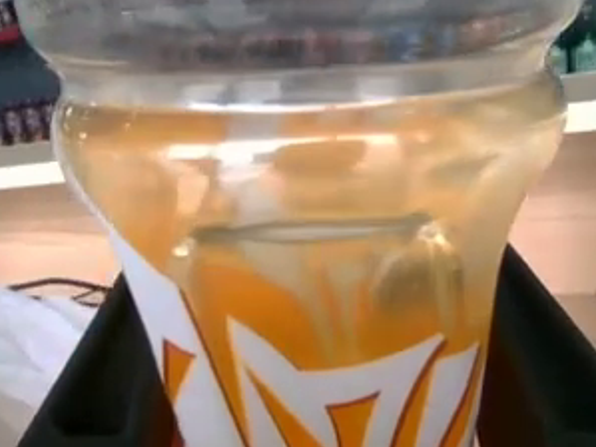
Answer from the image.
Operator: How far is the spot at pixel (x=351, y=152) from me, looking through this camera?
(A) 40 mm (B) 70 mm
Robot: (B) 70 mm
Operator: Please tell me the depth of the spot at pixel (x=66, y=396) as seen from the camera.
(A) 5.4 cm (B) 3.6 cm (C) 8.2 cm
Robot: (C) 8.2 cm
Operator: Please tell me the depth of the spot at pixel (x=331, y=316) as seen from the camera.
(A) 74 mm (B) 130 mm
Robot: (A) 74 mm
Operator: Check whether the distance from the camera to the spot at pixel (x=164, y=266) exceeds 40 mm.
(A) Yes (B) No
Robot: (A) Yes
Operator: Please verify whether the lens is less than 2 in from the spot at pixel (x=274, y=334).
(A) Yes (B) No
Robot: (B) No
